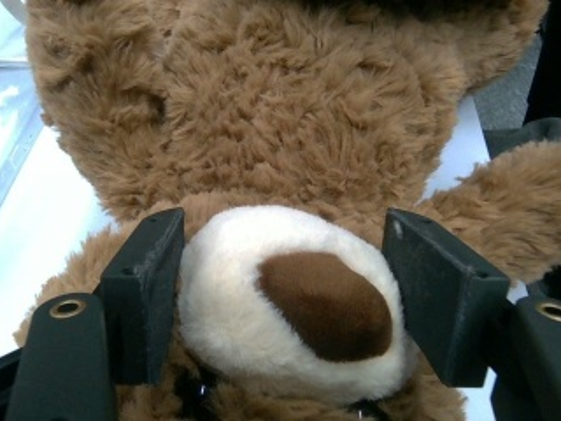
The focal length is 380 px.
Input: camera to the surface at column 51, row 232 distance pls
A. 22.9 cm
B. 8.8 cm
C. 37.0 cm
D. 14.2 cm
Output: A
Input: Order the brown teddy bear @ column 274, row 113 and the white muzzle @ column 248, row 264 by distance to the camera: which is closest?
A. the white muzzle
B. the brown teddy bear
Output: A
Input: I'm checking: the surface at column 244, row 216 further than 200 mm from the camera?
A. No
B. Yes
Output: A
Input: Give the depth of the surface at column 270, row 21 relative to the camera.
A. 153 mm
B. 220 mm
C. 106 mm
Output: A
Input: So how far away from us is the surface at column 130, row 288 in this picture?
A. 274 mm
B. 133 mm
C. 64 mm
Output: C
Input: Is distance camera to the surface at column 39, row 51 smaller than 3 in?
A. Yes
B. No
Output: B
